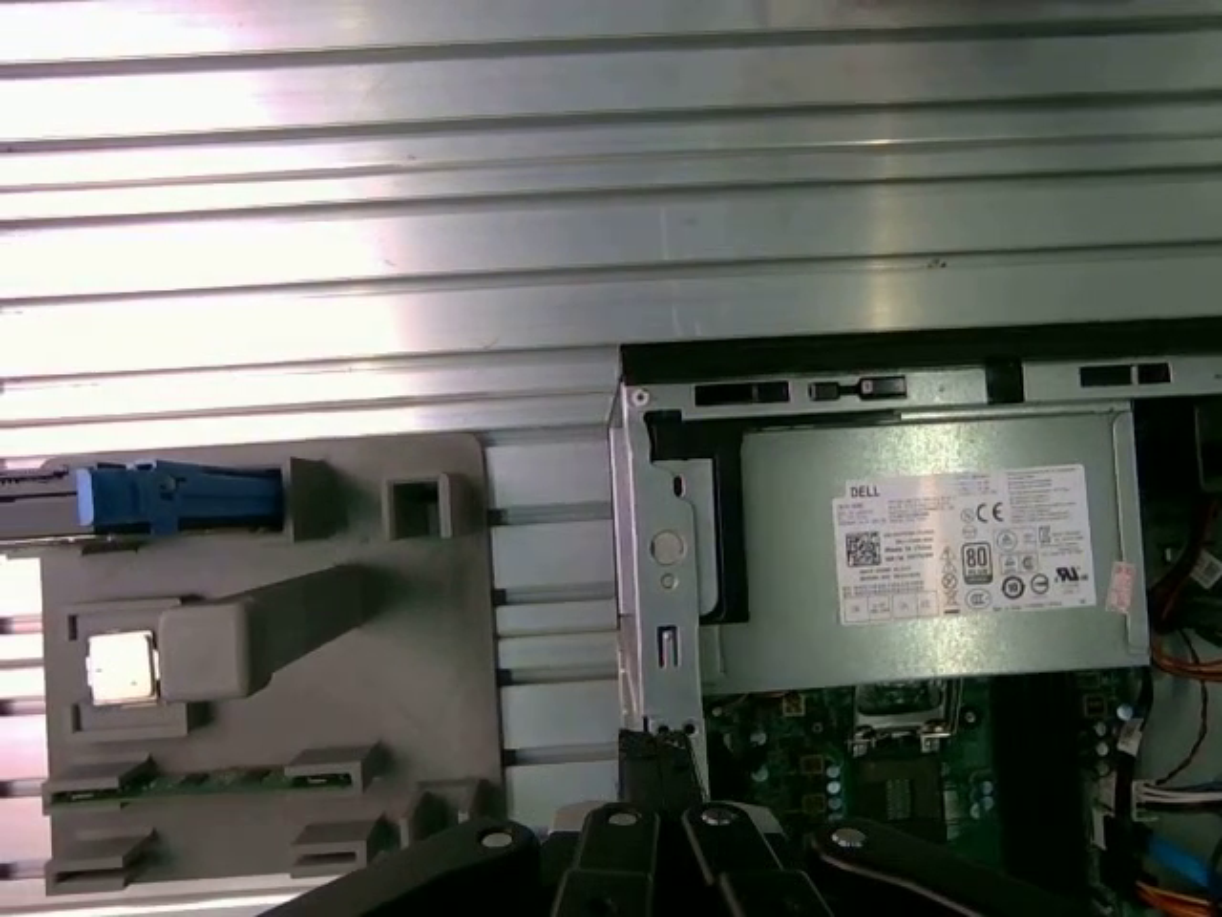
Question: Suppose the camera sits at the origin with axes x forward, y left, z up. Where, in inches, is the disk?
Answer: 10.1, 5.8, -0.4

